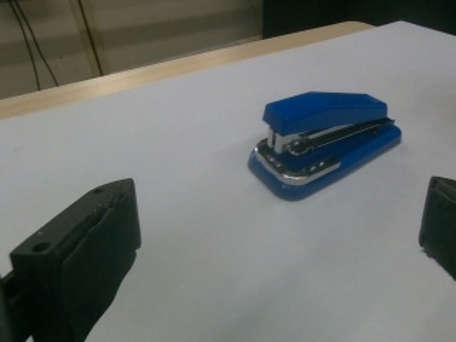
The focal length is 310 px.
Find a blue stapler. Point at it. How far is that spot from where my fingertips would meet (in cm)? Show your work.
Where the fingertips would meet: pixel (274, 191), depth ≈ 11.4 cm
Blue stapler: pixel (332, 130), depth ≈ 23.3 cm
Ahead = object depth - fingertip depth = 23.3 - 11.4 = 11.9 cm
Right of the fingertips ≈ 5.4 cm
Down from the fingertips ≈ -3.8 cm
Straight-line distance = √(ahead² + right² + down²) = √(11.9² + 5.4² + (-3.8)²) = 13.6 cm
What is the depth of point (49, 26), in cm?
113.2
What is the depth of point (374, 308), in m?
0.160
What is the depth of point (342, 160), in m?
0.234
